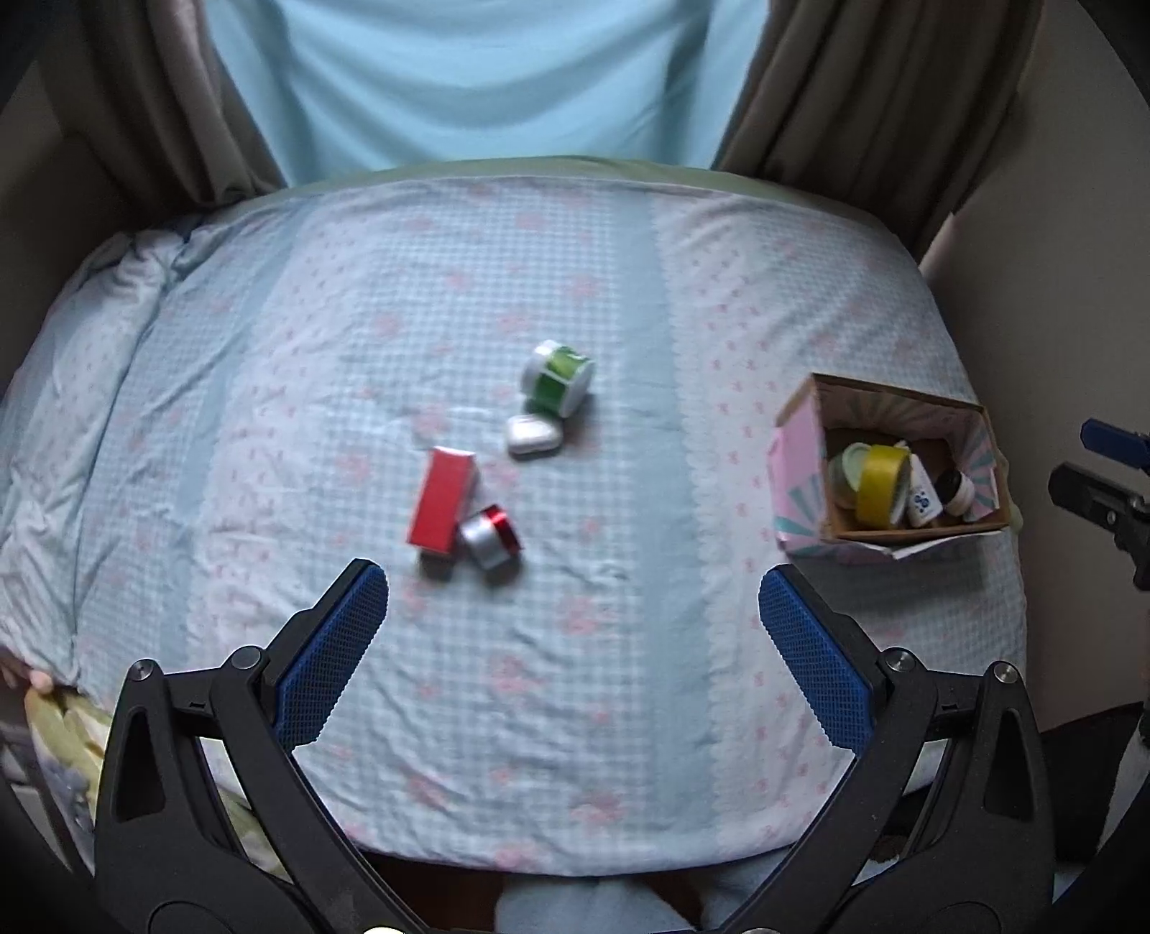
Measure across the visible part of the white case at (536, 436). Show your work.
True size ≈ 6.1 cm
Edges: (505, 436), (563, 436)
Size in pixels = 563 − 505 = 58 px
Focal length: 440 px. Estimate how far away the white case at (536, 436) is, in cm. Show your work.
Distance = focal length × true size ÷ size in pixels = 440 × 6.1 ÷ 58 = 46.3 cm
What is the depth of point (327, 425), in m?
0.466
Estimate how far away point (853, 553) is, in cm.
38.2
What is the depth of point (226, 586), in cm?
37.2
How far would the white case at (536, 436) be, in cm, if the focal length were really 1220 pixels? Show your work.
Distance = focal length × true size ÷ size in pixels = 1220 × 6.1 ÷ 58 = 128.3 cm
